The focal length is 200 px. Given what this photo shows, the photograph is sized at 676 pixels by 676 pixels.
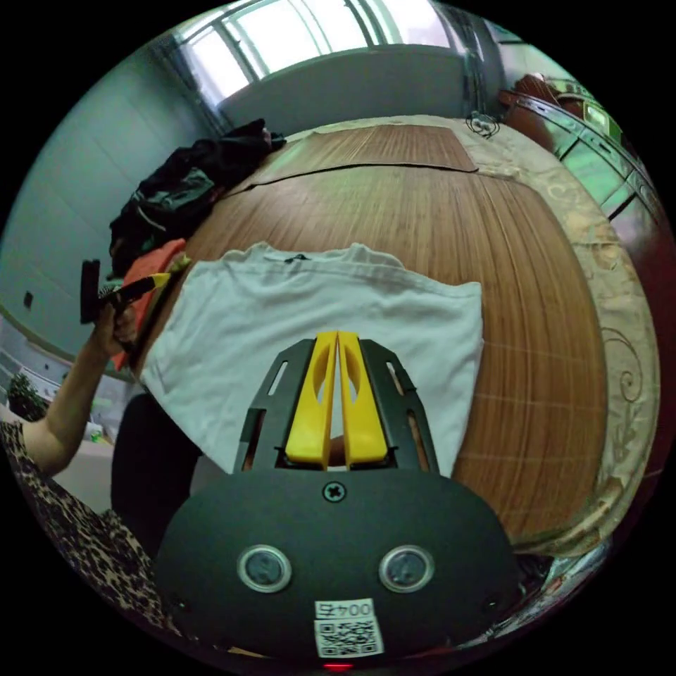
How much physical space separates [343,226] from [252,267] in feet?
0.637

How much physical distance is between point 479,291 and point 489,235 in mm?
160

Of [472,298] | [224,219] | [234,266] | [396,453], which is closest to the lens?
[396,453]

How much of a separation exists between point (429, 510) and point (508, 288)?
0.313m

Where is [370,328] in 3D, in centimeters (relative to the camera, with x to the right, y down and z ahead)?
(3.7, -1.8, 24.2)

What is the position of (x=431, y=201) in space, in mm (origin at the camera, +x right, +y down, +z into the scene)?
(187, -290, 316)

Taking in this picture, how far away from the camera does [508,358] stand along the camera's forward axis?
0.190m

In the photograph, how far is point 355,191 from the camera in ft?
1.242

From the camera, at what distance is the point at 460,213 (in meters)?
0.290

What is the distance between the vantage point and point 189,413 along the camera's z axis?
0.858 ft

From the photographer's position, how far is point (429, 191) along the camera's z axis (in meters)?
0.330

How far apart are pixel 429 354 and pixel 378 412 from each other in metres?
0.159

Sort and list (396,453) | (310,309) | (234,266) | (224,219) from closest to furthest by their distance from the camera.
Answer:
(396,453)
(310,309)
(234,266)
(224,219)

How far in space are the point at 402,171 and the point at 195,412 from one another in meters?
0.696

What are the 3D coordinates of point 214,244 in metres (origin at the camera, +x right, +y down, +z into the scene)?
(-0.367, -0.285, 0.460)

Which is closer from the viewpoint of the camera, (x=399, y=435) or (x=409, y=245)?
(x=399, y=435)

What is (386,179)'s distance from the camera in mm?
376

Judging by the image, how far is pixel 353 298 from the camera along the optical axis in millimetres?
262

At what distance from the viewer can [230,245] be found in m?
0.428

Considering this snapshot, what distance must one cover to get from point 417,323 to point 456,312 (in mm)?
52

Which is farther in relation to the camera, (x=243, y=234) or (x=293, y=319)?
(x=243, y=234)

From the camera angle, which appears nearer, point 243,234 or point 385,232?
point 385,232

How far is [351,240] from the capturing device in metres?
0.318
